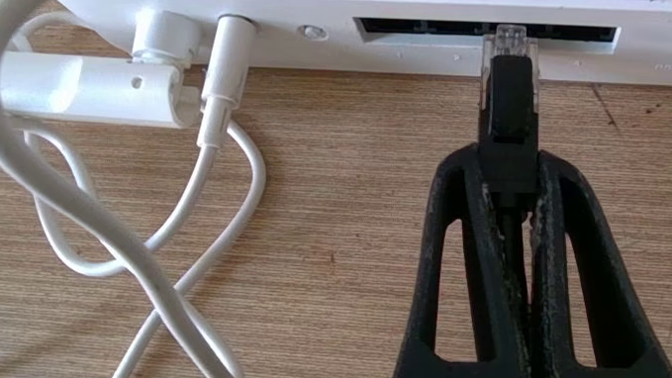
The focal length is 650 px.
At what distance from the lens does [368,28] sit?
0.15 m

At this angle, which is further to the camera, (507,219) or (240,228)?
(240,228)

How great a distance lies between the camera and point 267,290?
0.16 m

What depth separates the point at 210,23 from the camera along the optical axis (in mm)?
154

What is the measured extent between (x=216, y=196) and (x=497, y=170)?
0.09 m

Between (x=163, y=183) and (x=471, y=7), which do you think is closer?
(x=471, y=7)

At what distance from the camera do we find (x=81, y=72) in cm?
15.5

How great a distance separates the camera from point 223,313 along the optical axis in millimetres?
167

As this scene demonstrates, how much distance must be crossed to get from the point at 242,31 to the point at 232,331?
72 mm

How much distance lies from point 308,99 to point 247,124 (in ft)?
0.06

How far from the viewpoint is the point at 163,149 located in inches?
7.26

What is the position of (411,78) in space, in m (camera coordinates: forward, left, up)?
(0.167, -0.020, 0.029)

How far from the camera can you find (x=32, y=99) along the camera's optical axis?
0.519 ft

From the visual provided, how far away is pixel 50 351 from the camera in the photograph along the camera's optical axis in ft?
0.58

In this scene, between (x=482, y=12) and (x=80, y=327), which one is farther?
(x=80, y=327)

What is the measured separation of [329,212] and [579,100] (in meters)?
0.07

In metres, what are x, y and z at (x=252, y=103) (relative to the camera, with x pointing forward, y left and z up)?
(0.179, 0.021, 0.023)

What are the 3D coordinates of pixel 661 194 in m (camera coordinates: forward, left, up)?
(0.140, -0.076, -0.001)

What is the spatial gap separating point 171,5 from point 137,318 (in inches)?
3.07

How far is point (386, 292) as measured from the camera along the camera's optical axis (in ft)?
0.51
